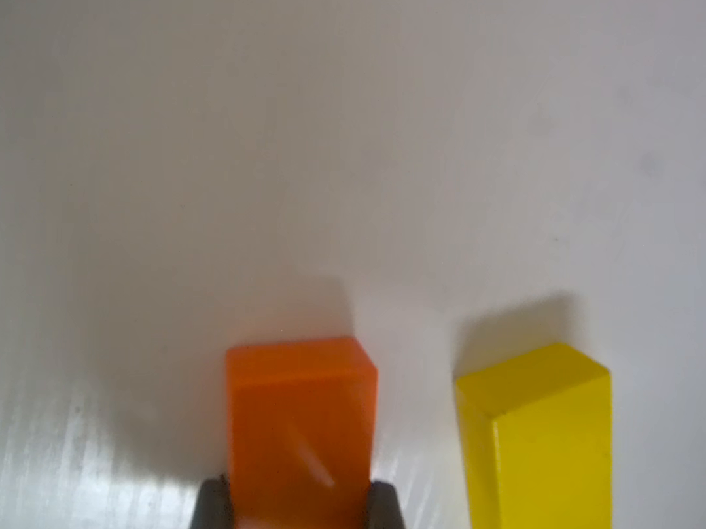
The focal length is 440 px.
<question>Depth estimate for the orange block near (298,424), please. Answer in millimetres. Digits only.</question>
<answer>79</answer>
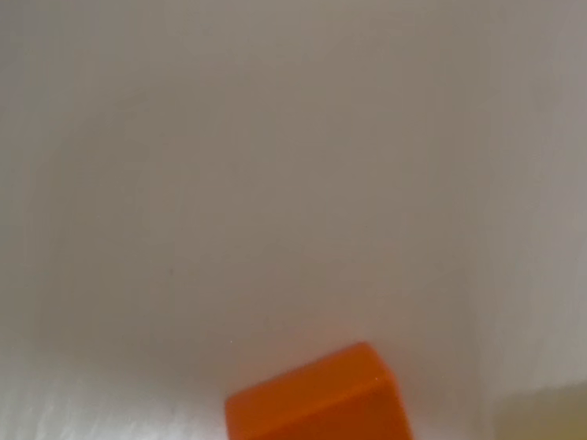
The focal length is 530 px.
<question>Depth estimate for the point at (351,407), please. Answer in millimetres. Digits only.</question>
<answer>83</answer>
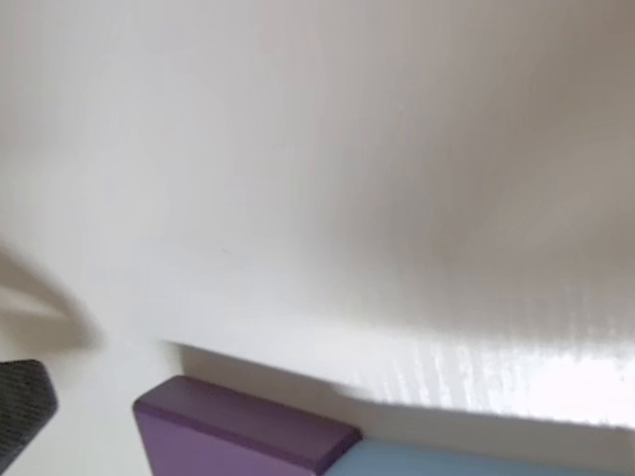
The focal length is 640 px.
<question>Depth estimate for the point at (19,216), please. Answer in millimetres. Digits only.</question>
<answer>195</answer>
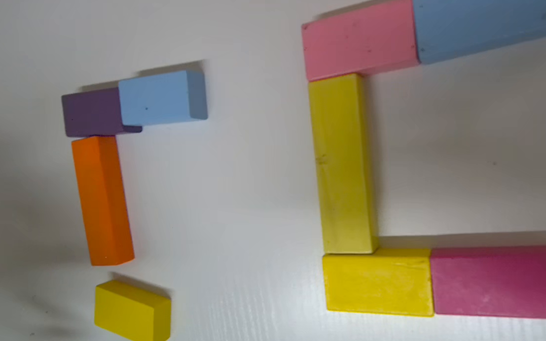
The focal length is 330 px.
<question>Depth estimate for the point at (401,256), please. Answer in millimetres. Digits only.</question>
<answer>163</answer>
